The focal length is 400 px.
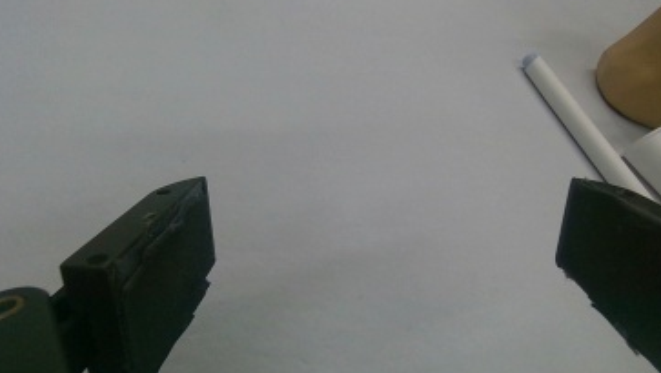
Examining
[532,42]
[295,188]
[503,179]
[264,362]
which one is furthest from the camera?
[532,42]

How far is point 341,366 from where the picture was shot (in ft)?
0.41

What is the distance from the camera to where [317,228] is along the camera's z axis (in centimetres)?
15.2

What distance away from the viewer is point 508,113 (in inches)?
9.10

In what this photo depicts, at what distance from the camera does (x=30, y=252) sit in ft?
0.40

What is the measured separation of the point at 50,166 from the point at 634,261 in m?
0.17

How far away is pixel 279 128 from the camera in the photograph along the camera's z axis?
177 millimetres

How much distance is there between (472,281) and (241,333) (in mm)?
91

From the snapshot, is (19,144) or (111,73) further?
(111,73)

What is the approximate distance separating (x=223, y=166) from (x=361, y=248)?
63 mm

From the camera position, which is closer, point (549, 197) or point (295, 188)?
point (295, 188)

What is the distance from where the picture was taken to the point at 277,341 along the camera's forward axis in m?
0.12

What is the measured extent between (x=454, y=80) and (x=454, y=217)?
0.336 feet

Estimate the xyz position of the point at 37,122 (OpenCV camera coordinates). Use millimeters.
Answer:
(-107, -23, 147)

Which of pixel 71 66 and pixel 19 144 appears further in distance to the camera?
pixel 71 66

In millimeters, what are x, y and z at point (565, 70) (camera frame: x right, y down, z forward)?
(173, -86, 284)

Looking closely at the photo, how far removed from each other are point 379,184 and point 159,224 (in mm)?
115

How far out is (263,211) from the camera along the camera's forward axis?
5.89 inches

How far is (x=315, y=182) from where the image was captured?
0.16 m

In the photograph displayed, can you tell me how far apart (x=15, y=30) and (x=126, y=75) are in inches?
1.94

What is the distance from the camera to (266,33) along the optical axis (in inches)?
8.45

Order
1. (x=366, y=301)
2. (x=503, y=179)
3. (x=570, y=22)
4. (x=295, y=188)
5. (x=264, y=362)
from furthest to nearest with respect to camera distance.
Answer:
1. (x=570, y=22)
2. (x=503, y=179)
3. (x=295, y=188)
4. (x=366, y=301)
5. (x=264, y=362)

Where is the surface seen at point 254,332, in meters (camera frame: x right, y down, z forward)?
(-0.024, 0.045, 0.123)
